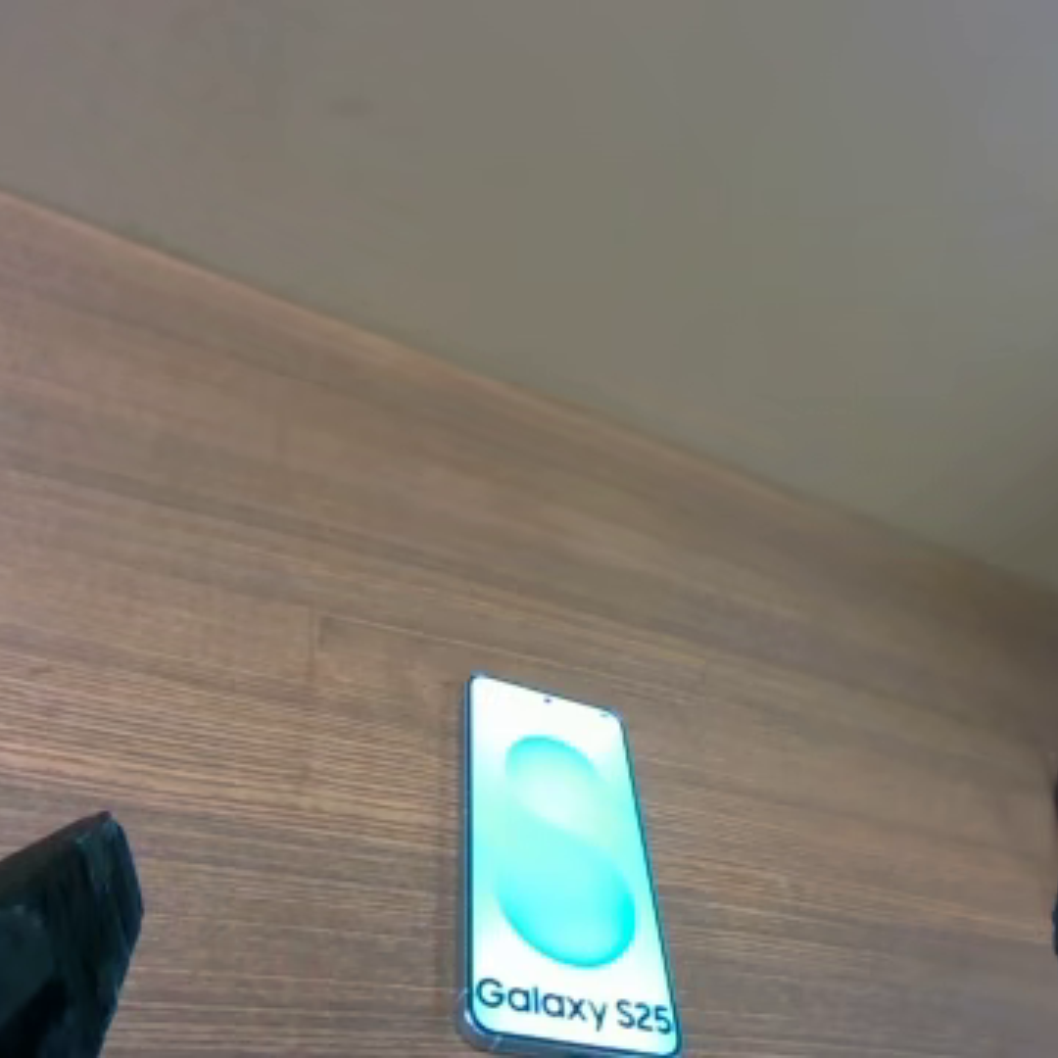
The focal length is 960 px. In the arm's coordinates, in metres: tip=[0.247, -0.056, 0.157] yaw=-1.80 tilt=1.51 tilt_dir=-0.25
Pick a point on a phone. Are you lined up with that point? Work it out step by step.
Phone: pixel (568, 994)
Going straight down, the gripper lands: below the image
Error right in the image ≈ 0.075 m
Error up in the image ≈ 0.111 m
Image right, in the arm's axes = (cos(yaw), sin(yaw)) = (cos(-1.80), sin(-1.80)) = (-0.227, -0.974)
Image up, in the arm's axes = (-sin(yaw), cos(yaw)) = (0.974, -0.227)
Move = error right × image right + error up × image up = 0.075 × (-0.227, -0.974) + 0.111 × (0.974, -0.227) = (0.091, -0.098) m
New position = tip + move = (0.247, -0.056) + (0.091, -0.098) = (0.338, -0.154) m
Distance to move = √(0.091² + (-0.098)²) = 0.134 m
Lined up (within 0.02 m)? 0.134 ≥ 0.02, so no
